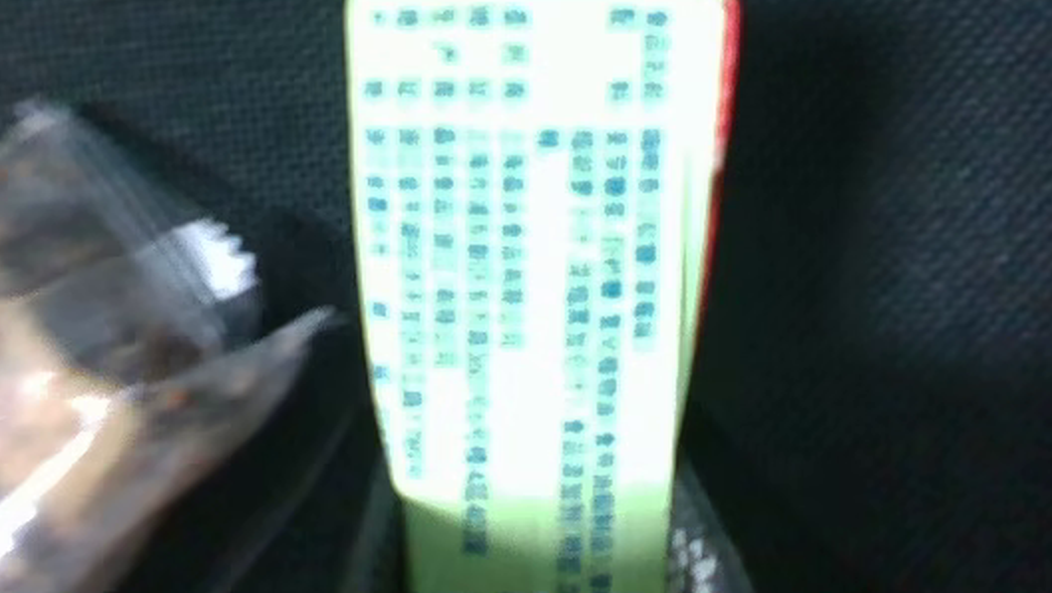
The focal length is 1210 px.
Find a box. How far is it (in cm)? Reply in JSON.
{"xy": [526, 217], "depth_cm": 8.9}
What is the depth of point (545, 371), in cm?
9.2
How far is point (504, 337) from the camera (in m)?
0.091
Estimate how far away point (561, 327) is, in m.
0.091
